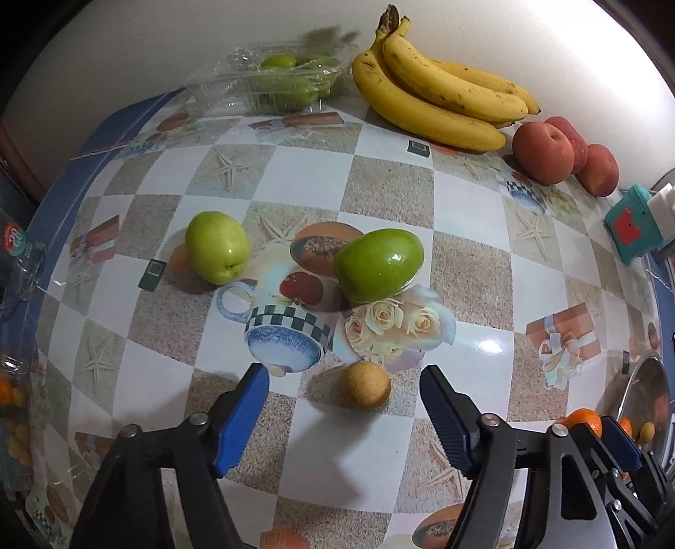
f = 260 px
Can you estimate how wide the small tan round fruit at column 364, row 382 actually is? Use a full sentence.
The real width of the small tan round fruit at column 364, row 382 is roughly 2.4 cm.
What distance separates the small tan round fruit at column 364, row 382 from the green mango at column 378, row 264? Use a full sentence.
As the crow flies, the small tan round fruit at column 364, row 382 to the green mango at column 378, row 264 is 5.7 cm.
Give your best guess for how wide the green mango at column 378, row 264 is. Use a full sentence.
From the image, the width of the green mango at column 378, row 264 is estimated at 3.5 cm.
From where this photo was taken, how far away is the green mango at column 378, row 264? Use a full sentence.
In this image, the depth of the green mango at column 378, row 264 is roughly 12.5 cm.
